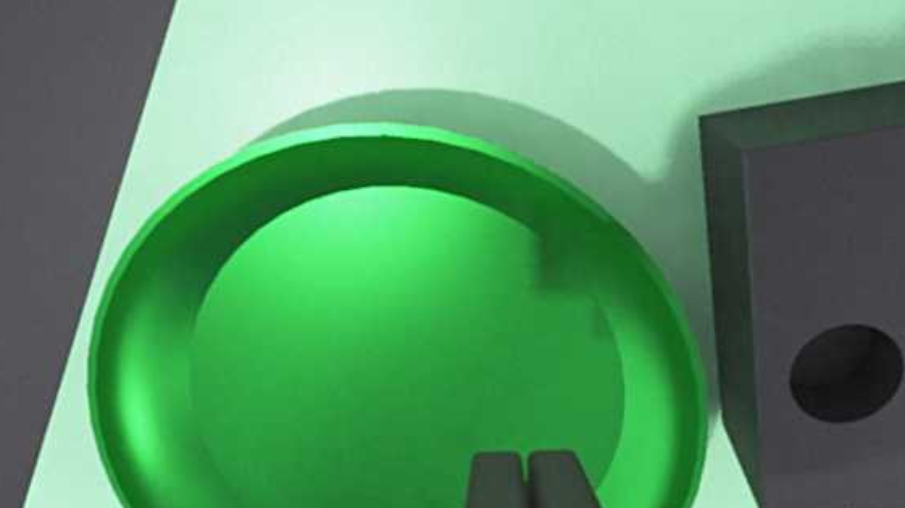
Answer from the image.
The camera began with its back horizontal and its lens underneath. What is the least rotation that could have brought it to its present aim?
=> roughly 18 degrees
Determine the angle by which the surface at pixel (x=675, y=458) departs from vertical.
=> roughly 34 degrees
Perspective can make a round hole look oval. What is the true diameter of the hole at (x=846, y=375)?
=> roughly 2 centimetres
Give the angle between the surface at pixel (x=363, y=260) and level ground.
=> roughly 0 degrees
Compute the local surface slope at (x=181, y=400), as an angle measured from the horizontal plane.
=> roughly 33 degrees
